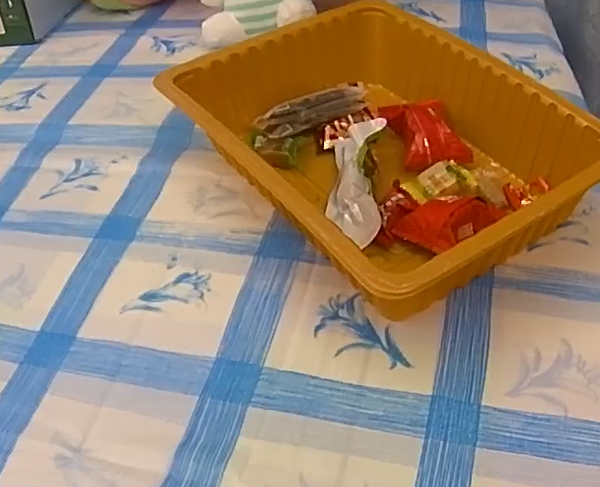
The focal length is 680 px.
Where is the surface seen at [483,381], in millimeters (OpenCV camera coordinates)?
(102, 71, 365)

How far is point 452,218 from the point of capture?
42.0 cm

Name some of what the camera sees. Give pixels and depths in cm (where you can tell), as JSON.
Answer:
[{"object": "clear wrapper", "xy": [350, 199]}, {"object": "dark seaweed packet", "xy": [312, 106], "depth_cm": 51.5}, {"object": "orange tray", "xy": [545, 116], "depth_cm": 45.3}]

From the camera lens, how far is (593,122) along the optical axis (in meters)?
0.426

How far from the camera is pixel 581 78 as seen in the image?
2.746 ft

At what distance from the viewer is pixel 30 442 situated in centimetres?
34.6

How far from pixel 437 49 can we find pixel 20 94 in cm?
39.7

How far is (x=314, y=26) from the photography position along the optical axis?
0.544 meters

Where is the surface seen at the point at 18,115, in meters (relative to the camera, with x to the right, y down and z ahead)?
(-0.257, -0.126, 0.608)

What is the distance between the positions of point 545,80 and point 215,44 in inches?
12.12

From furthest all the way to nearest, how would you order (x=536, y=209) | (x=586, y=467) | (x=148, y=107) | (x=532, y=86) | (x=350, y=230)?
(x=148, y=107), (x=532, y=86), (x=350, y=230), (x=536, y=209), (x=586, y=467)

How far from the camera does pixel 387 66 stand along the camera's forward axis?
0.574m

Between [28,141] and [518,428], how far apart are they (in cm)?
45.8

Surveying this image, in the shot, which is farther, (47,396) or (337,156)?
(337,156)

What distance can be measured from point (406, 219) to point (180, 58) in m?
0.329

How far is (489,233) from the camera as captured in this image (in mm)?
355

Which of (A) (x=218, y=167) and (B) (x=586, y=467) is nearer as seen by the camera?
(B) (x=586, y=467)

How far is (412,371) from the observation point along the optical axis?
0.373 m
